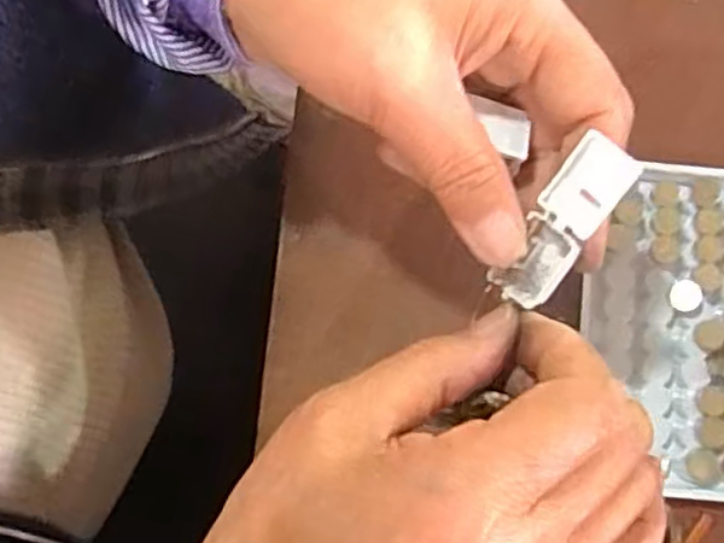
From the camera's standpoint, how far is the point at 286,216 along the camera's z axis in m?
0.32

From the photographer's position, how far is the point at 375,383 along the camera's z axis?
0.23m

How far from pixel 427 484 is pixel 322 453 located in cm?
3.3

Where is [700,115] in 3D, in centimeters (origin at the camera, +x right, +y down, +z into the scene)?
(14.1, -6.5, 32.9)

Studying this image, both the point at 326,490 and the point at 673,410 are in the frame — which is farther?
the point at 673,410

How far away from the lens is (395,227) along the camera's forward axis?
1.046ft

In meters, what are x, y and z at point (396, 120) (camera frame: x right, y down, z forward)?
(0.010, -0.043, 0.227)

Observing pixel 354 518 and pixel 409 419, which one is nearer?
pixel 354 518

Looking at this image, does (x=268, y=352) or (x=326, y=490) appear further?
(x=268, y=352)

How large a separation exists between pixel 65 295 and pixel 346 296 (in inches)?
4.71

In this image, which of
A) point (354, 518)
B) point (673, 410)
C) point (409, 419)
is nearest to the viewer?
point (354, 518)

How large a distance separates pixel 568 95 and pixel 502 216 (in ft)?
0.13

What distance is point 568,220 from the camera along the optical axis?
0.24 meters

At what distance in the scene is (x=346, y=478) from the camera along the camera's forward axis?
0.668 ft

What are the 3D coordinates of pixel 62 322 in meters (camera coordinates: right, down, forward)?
(-0.126, 0.022, 0.336)

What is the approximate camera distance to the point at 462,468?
7.50 inches

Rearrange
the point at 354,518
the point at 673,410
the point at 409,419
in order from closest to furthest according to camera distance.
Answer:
the point at 354,518 → the point at 409,419 → the point at 673,410

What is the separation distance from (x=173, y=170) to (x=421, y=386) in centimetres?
20.6

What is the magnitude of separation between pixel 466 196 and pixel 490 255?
2.1 centimetres

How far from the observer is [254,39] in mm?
231

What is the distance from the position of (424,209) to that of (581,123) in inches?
3.73

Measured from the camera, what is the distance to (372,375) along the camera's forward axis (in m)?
0.23

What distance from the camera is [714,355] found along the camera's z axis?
12.13 inches
